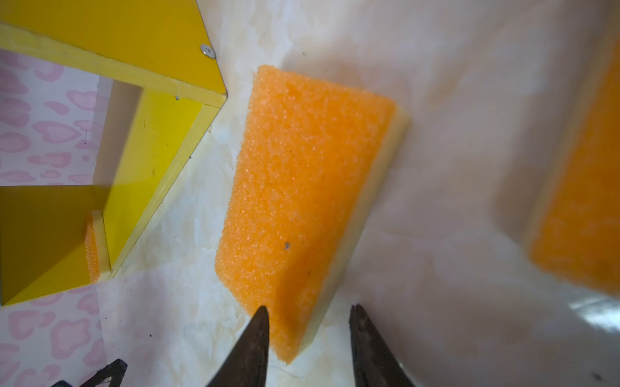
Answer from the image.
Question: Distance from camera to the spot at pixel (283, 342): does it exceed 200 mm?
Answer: no

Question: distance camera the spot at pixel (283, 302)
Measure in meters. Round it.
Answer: 0.10 m

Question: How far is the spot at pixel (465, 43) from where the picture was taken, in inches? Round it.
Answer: 3 in

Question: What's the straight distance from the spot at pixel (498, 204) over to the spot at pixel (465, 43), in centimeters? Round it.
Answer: 5 cm

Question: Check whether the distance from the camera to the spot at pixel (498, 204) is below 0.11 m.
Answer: yes

